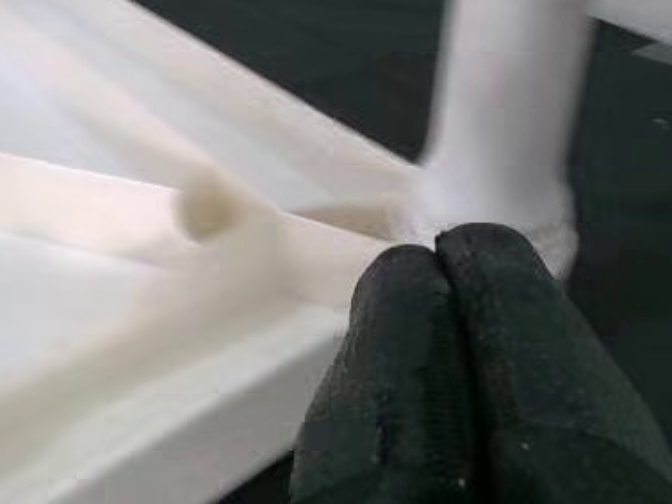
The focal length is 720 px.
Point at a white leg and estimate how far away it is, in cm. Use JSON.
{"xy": [519, 24], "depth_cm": 18.0}
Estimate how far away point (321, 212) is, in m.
0.219
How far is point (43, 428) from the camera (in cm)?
17.3
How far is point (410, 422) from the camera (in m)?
0.062
